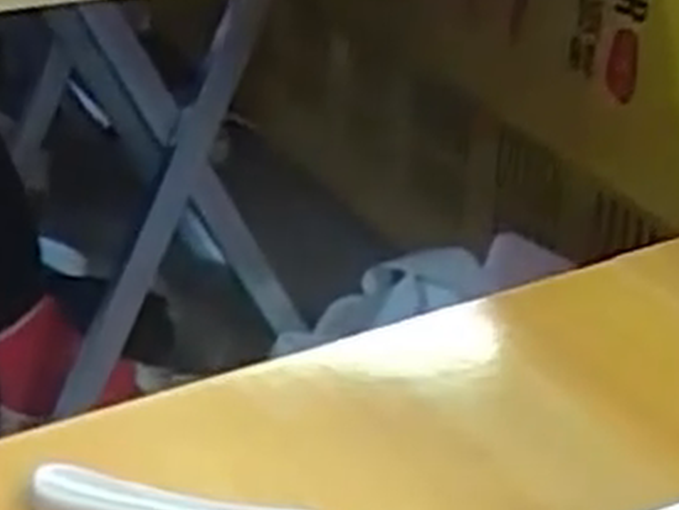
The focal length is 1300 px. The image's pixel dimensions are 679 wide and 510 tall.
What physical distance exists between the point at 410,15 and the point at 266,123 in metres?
0.443

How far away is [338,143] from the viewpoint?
156.9cm

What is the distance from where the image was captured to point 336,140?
5.133 ft

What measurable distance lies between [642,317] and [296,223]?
1233mm

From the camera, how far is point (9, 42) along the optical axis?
155.7 cm

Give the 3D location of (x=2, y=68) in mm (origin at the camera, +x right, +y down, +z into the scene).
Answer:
(-421, -233, 1617)

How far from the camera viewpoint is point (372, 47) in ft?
4.561

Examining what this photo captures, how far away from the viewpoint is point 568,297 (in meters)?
0.530

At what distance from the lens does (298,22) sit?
148.9cm

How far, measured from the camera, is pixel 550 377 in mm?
508

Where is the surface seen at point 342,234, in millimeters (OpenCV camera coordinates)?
(3, -26, 1671)

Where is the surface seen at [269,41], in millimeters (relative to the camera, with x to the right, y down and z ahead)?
(-84, -257, 1561)

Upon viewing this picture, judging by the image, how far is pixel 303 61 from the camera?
5.019 feet

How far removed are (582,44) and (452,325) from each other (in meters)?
0.575

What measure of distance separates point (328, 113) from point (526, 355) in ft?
3.491

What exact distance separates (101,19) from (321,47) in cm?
46.5

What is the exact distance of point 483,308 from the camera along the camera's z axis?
1.735 ft

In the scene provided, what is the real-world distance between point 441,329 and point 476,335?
0.015 meters
